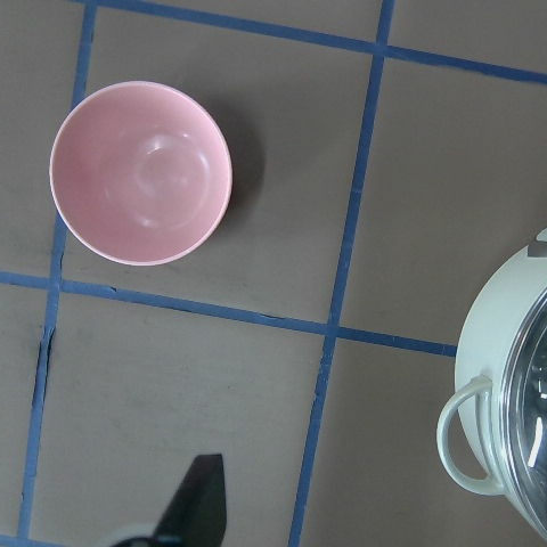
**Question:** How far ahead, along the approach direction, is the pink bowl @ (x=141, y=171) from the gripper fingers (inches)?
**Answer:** Around 11.3 in forward.

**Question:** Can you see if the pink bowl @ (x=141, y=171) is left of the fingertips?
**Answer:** Yes

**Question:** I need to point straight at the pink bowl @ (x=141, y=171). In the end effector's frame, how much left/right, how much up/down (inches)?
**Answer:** It's 6.9 in left and 4.5 in up in the gripper's frame.

